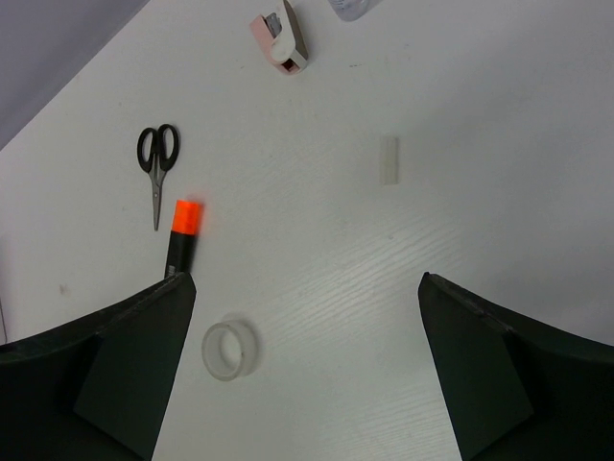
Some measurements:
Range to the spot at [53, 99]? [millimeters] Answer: Roughly 518 mm
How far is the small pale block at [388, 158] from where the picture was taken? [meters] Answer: Roughly 0.308 m
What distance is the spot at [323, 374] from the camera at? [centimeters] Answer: Roughly 31.4 cm
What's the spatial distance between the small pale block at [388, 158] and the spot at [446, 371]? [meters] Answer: Roughly 0.216 m
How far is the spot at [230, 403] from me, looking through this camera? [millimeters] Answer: Roughly 351 mm
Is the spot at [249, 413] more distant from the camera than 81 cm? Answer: No
